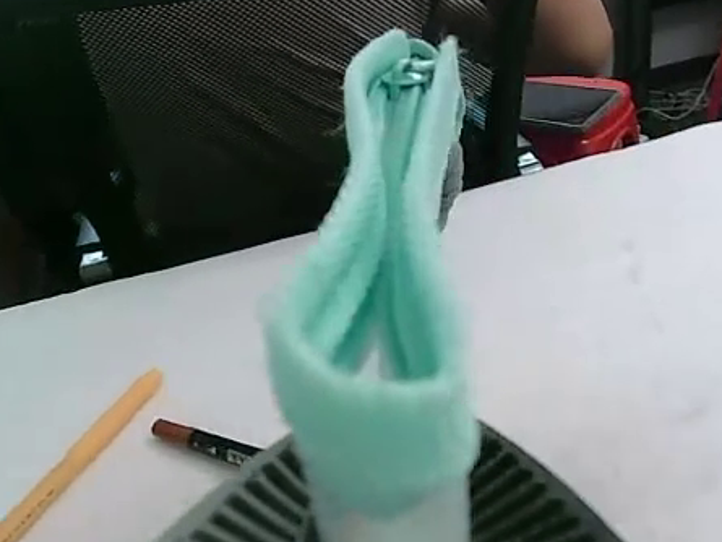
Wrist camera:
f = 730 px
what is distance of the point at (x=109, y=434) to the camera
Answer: I'd estimate 37.2 cm.
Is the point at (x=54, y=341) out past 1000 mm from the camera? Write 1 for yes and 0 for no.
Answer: 0
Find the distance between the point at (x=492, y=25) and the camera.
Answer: Approximately 68.1 cm.
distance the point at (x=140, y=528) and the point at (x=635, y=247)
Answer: Approximately 28.8 cm.
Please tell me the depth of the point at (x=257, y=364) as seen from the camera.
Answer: 39.2 cm, roughly.
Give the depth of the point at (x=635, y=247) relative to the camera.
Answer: I'd estimate 40.1 cm.
